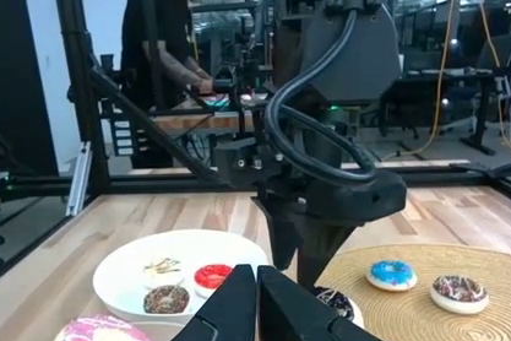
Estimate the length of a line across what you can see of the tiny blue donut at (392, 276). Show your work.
Physical span ≈ 4.7 cm
Opposite edges: (368, 275), (414, 275)
Apparent span = 414 - 368 = 46 px
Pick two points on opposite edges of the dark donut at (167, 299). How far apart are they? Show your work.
Physical span ≈ 4.5 cm
Opposite edges: (145, 299), (189, 299)
Apparent span = 189 - 145 = 44 px
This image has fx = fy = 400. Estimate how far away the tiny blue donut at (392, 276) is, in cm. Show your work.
Distance = focal length × physical span / apparent span = 400 × 4.7 / 46 = 40.9 cm
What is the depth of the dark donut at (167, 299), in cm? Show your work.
Distance = focal length × physical span / apparent span = 400 × 4.5 / 44 = 40.9 cm
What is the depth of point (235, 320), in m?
0.072
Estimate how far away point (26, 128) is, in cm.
314.4
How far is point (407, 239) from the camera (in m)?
0.530
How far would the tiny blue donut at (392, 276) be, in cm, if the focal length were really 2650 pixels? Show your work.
Distance = focal length × physical span / apparent span = 2650 × 4.7 / 46 = 270.8 cm
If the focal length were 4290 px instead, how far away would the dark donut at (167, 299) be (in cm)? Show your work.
Distance = focal length × physical span / apparent span = 4290 × 4.5 / 44 = 438.8 cm
